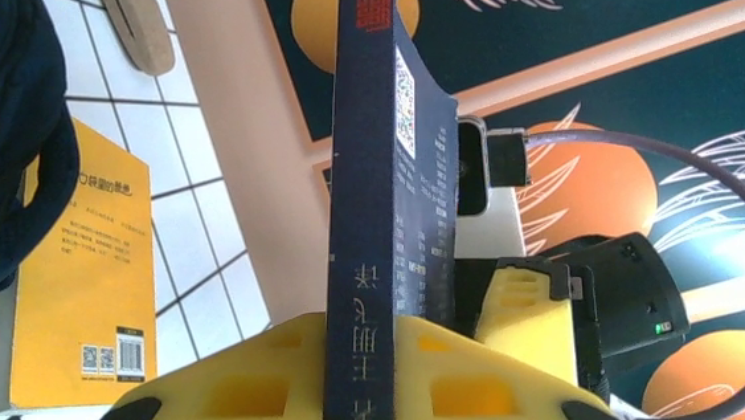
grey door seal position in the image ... Not in the image.
